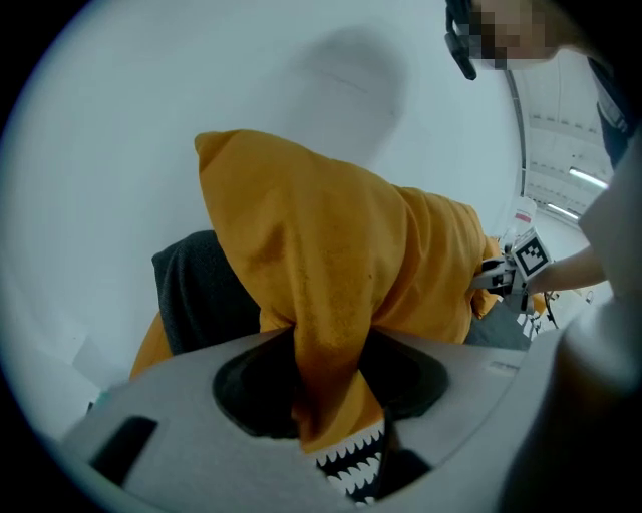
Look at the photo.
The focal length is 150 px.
<question>Which one is closer up, pixel column 451, row 170 or pixel column 186, row 239? Answer in a sentence.</question>
<answer>Weighing pixel column 451, row 170 against pixel column 186, row 239 for camera distance, the nearer is pixel column 186, row 239.</answer>
<question>Given 10 in, is pixel column 241, row 127 nearer the camera than that?</question>
<answer>yes</answer>
<question>Given pixel column 386, row 139 and pixel column 388, row 314, return the one farther from the camera. Answer in a sentence.</question>
<answer>Between pixel column 386, row 139 and pixel column 388, row 314, the object deeper in the scene is pixel column 386, row 139.</answer>
<question>Check: pixel column 420, row 176 nearer than 20 in to camera?</question>
<answer>yes</answer>
<question>At what distance from the camera does pixel column 382, row 171 appear? Answer in a sentence.</question>
<answer>The distance from the camera to pixel column 382, row 171 is 10.7 in.</answer>
<question>What is the Euclidean distance between pixel column 382, row 171 and pixel column 388, row 314? Answer in a sentence.</question>
<answer>The distance from pixel column 382, row 171 to pixel column 388, row 314 is 11.0 in.</answer>
